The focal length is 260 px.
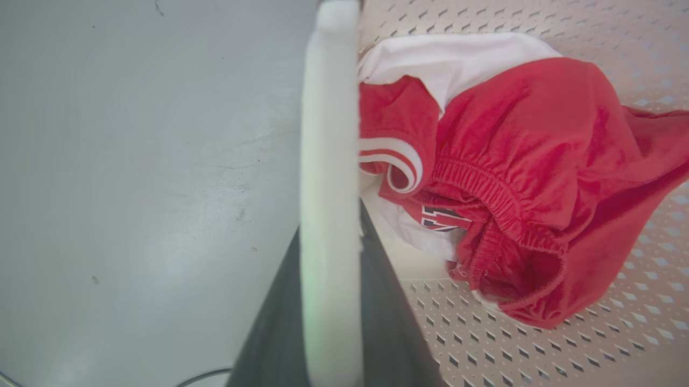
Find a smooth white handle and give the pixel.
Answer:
(329, 135)

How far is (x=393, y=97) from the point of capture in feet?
0.585
